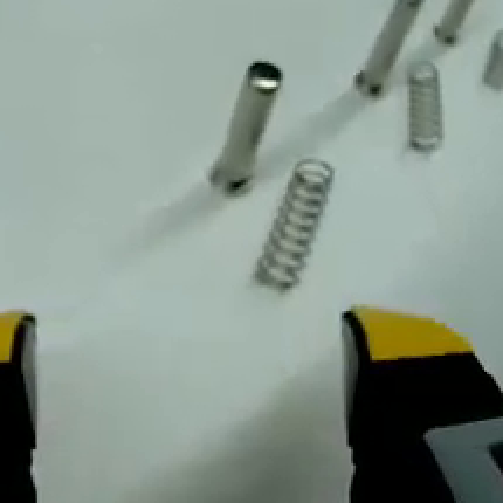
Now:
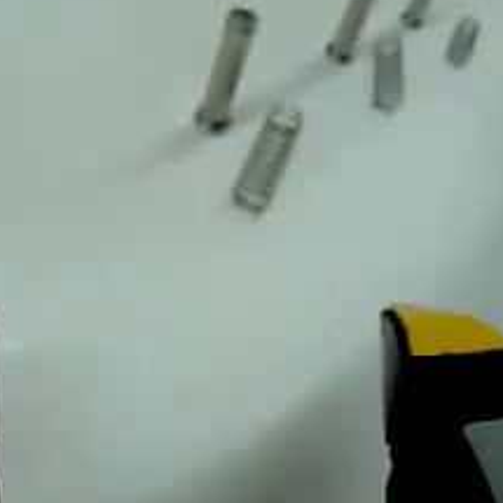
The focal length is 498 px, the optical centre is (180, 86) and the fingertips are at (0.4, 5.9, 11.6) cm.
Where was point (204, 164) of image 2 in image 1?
[223, 233]
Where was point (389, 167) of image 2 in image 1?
[429, 219]
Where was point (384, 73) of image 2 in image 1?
[421, 105]
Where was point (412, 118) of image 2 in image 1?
[451, 155]
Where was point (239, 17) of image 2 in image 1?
[260, 72]
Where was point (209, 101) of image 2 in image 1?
[227, 159]
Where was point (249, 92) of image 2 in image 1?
[272, 144]
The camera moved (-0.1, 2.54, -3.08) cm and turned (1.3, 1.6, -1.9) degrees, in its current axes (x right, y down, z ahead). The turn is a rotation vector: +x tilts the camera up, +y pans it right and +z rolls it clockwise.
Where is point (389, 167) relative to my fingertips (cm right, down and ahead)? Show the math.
Match in image 1: (429, 219)
Lens distortion: too large to triangulate
Depth by eye ~ 21.6 cm
Right of the camera ~ 9.8 cm
Down from the camera ~ 3.8 cm
Offset = (right, down, depth) - fingertips = (9.8, 3.8, 21.6) - (0.4, 5.9, 11.6) = (9.4, -2.1, 10.0) cm
Would closing now pinch that exact spot? no
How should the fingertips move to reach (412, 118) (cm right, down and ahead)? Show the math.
Match in image 1: (451, 155)
Lens distortion: too large to triangulate
Depth by eye ~ 24.3 cm
Right of the camera ~ 12.3 cm
Down from the camera ~ 1.7 cm
Offset = (right, down, depth) - fingertips = (12.3, 1.7, 24.3) - (0.4, 5.9, 11.6) = (11.9, -4.2, 12.7) cm
Would closing now pinch that exact spot? no
